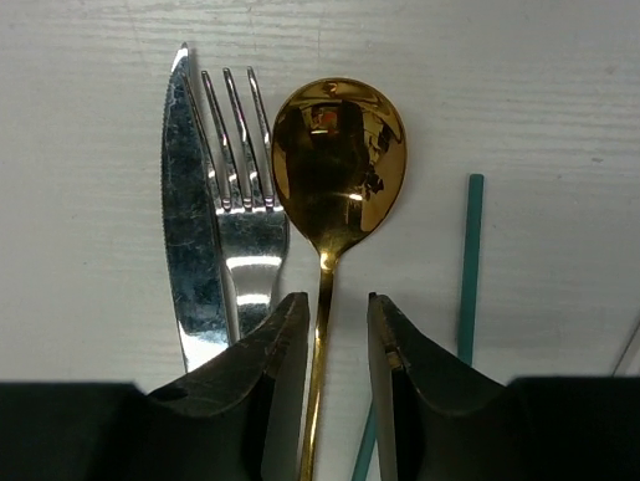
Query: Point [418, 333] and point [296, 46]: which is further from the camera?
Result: Point [296, 46].
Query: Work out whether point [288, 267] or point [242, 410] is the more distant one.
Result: Point [288, 267].
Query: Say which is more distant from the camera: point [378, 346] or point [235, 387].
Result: Point [378, 346].
